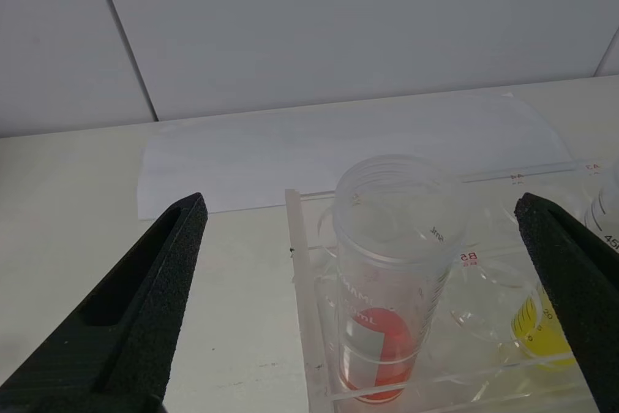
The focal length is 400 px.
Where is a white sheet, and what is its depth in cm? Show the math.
Location: (237, 157)
Edges: (141, 172), (548, 125)
Size in pixels = sqrt((548 - 141)^2 + (172 - 125)^2) = 410 px
Physical size: about 31.4 cm
Depth = focal length * physical size / size in pixels = 400 * 31.4 / 410 = 30.6 cm
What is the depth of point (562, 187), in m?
0.270
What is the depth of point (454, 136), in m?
0.307
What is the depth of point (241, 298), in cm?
21.7
